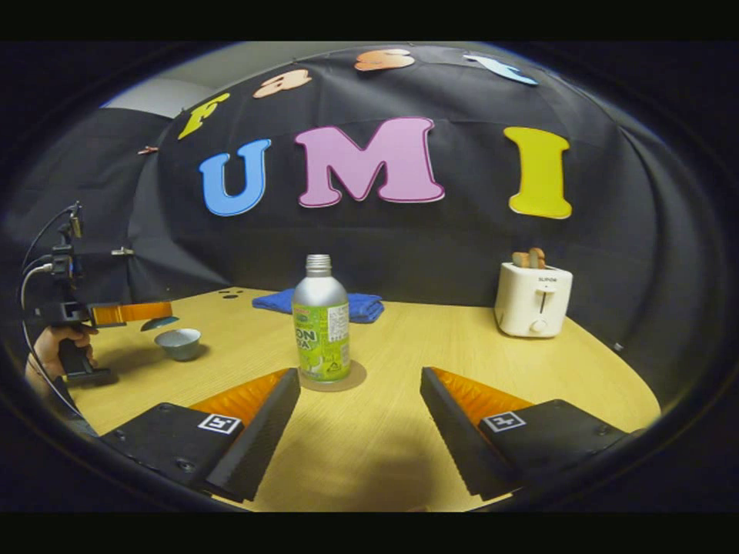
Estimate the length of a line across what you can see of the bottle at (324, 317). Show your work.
Physical size ≈ 6.3 cm
Edges: (292, 319), (348, 316)
Apparent size = √((348 - 292)² + (319 - 316)²) = 56 px
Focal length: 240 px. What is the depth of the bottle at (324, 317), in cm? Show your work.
Depth = focal length · physical size / apparent size = 240 · 6.3 / 56 = 27.0 cm
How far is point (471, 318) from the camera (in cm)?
47.9
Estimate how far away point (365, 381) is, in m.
0.268
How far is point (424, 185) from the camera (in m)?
0.474
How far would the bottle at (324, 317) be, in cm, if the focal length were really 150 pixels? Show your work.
Depth = focal length · physical size / apparent size = 150 · 6.3 / 56 = 16.9 cm
